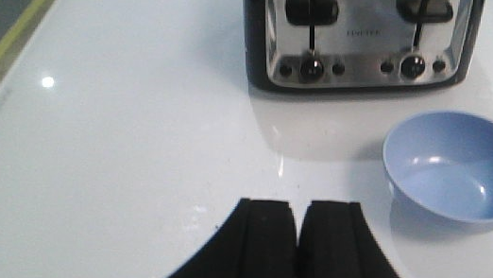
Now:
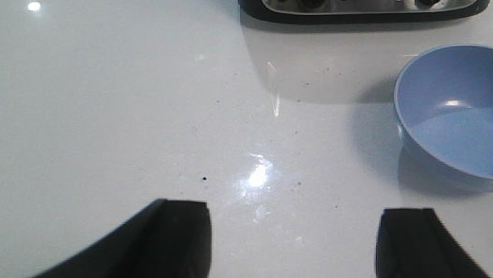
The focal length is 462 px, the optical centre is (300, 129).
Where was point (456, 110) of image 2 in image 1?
[439, 165]
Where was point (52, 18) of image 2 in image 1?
[85, 92]
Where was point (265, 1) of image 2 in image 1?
[271, 77]
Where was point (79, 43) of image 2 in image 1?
[108, 113]
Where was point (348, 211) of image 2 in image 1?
hidden
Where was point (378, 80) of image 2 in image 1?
[370, 142]
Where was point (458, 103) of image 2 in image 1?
[440, 159]
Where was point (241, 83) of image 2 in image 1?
[249, 145]
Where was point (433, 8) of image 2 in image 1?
[416, 82]
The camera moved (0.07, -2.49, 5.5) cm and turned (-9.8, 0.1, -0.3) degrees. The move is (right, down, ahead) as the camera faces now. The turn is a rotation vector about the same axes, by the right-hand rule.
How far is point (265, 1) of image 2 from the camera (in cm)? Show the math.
In image 1: (271, 77)
Lens distortion: small
Corrected for the turn = (271, 77) rotated by (9.8, -0.1, 0.3) degrees = (270, -6)
Disparity in y = -6 - 1 = -7 px, too small to triangulate
Estimated depth ≈ 45.8 cm
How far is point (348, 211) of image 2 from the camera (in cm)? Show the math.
In image 1: hidden, so can't triangulate
Estimated depth ≈ 36.3 cm
